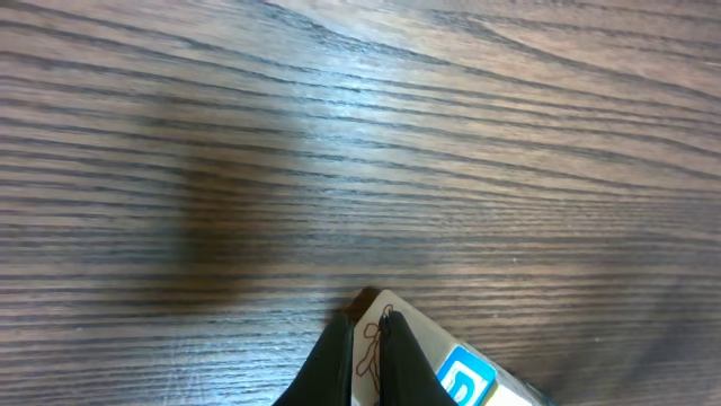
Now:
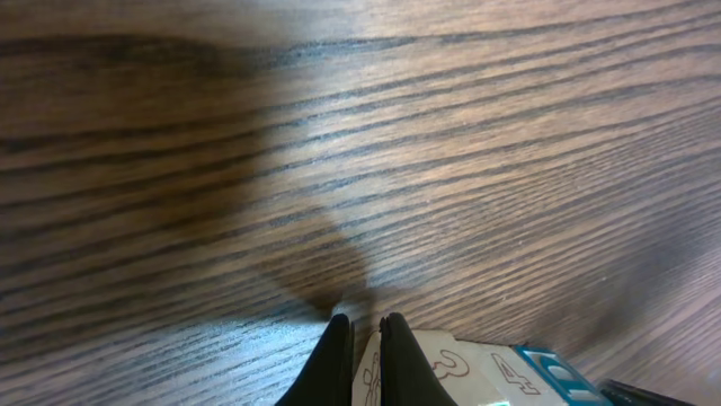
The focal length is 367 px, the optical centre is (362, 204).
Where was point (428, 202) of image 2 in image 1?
[440, 187]
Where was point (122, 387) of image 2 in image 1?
[165, 253]
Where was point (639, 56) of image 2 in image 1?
[617, 131]
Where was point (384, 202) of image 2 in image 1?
[406, 174]
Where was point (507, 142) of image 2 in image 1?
[508, 161]
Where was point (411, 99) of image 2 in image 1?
[439, 102]
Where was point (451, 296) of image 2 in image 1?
[446, 288]
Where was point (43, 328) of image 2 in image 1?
[142, 175]
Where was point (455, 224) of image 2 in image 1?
[459, 217]
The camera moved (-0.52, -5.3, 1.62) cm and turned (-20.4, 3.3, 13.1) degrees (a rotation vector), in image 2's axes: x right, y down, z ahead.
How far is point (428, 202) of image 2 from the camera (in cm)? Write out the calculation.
Same point in image 1: (440, 187)
Lens distortion: small
With the camera's turn undone = (440, 187) rotated by (20.4, -3.3, -13.1) degrees = (402, 33)
Shift in y = 33 - 202 = -169 px
Pixels from centre = 33 - 204 = -171 px
Depth = (focal length × move down - pixels from centre × move ahead) / shift = (367 × (-5.3) - (-171) × 1.62) / (-169) = (-1945.1 - (-277.02)) / (-169) = -1668.08 / (-169) = 9.9 cm
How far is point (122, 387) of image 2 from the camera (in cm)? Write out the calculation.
Same point in image 1: (165, 253)
Lens distortion: small
With the camera's turn undone = (165, 253) rotated by (20.4, -3.3, -13.1) degrees = (140, 169)
Shift in y = 169 - 387 = -218 px
Pixels from centre = 169 - 204 = -35 px
Depth = (focal length × move down - pixels from centre × move ahead) / shift = (367 × (-5.3) - (-35) × 1.62) / (-218) = (-1945.1 - (-56.7)) / (-218) = -1888.4 / (-218) = 8.7 cm
